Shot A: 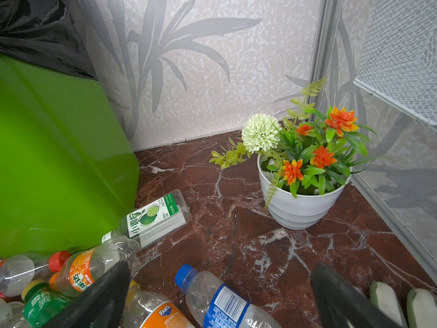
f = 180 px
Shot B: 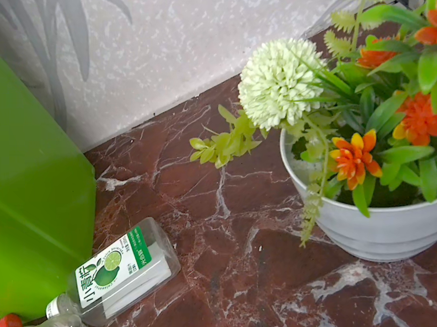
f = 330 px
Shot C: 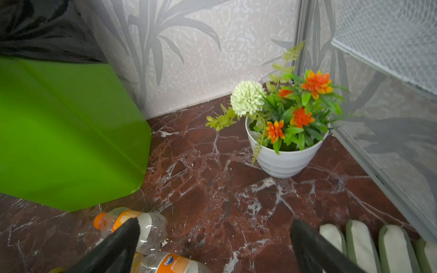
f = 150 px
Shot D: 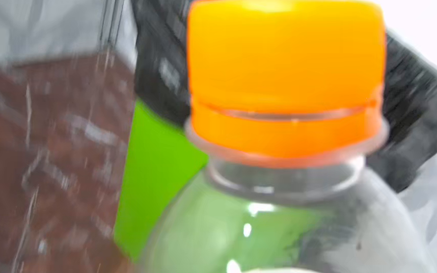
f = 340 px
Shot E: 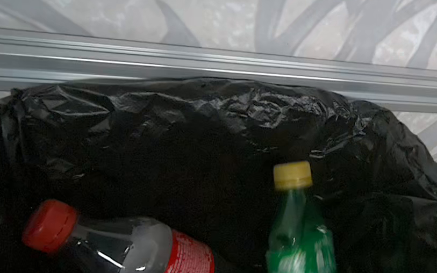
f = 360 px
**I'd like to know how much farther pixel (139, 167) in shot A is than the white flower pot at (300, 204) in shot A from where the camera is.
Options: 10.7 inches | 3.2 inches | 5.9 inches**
10.7 inches

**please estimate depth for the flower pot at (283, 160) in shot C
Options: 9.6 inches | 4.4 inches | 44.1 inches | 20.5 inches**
9.6 inches

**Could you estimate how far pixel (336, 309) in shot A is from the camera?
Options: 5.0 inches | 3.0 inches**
3.0 inches

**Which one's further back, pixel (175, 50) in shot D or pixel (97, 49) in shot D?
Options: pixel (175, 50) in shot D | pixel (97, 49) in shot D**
pixel (97, 49) in shot D

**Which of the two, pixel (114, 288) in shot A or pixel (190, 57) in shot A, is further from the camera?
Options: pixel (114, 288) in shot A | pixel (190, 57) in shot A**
pixel (190, 57) in shot A

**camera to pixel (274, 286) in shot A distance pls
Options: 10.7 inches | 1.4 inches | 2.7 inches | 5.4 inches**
10.7 inches

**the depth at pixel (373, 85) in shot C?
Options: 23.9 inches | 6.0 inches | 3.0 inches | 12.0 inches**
12.0 inches

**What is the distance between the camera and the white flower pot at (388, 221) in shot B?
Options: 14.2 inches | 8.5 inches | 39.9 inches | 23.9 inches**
8.5 inches

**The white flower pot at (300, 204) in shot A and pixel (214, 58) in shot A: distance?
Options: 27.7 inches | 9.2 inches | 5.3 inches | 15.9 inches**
15.9 inches

